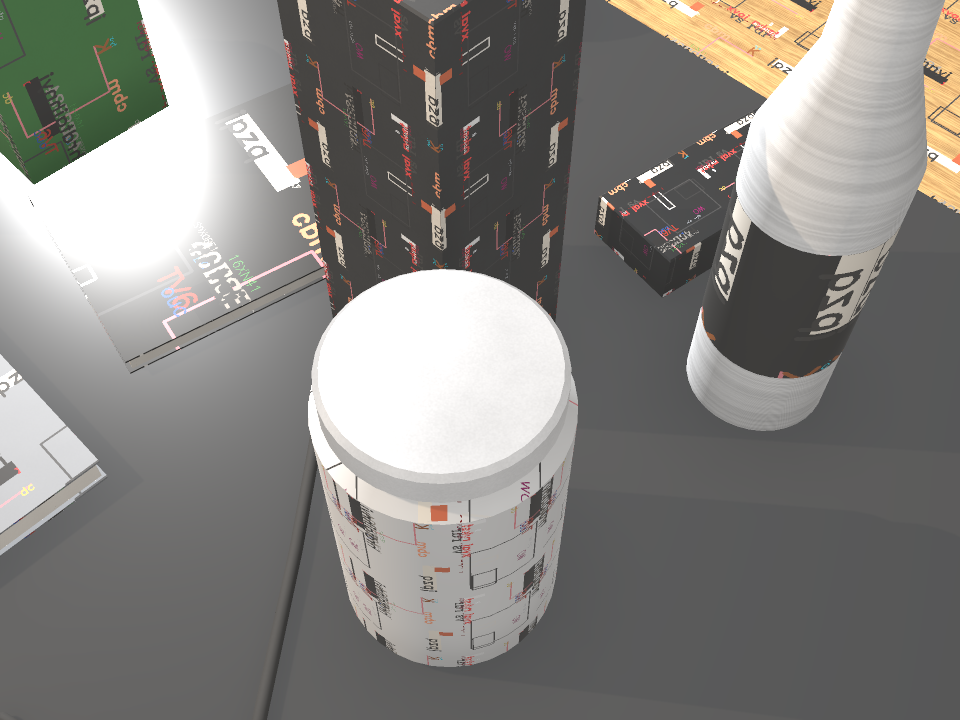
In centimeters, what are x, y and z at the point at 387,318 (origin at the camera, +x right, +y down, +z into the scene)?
(-2.8, -1.2, 33.1)

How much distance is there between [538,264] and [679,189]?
104 mm

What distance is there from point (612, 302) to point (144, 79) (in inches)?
10.41

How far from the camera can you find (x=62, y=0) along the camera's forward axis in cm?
50.5

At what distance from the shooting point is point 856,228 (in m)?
0.37

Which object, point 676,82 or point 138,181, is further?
point 676,82

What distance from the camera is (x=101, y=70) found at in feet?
1.78

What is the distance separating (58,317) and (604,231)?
256 millimetres

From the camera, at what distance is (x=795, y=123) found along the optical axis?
1.173 feet

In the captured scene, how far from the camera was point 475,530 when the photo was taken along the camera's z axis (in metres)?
0.32

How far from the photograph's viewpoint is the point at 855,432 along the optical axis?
18.70 inches

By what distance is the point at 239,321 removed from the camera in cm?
50.8

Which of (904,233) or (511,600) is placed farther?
(904,233)

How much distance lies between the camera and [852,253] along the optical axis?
0.38 m

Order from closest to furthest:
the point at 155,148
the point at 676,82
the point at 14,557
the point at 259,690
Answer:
the point at 259,690, the point at 14,557, the point at 155,148, the point at 676,82

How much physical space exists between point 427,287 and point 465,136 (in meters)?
0.05

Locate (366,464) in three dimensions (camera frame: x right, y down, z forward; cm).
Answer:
(-3.1, 2.9, 30.5)
